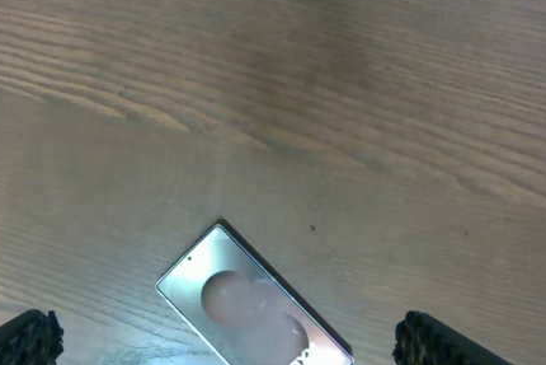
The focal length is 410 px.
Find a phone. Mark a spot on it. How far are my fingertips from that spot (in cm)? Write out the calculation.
Where the fingertips would meet: at (225, 336), depth ~ 9.5 cm
Phone: at (227, 293), depth ~ 34.9 cm
Forward = object depth - fingertip depth = 34.9 - 9.5 = 25.4 cm
Right of the fingertips ~ 0.0 cm
Down from the fingertips ~ 5.3 cm
Straight-line distance = sqrt(forward**2 + right**2 + down**2) = sqrt(25.4**2 + 0.0**2 + 5.3**2) = 25.9 cm
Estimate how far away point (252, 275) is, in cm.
34.7
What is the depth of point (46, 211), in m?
0.365
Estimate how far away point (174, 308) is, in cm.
35.3
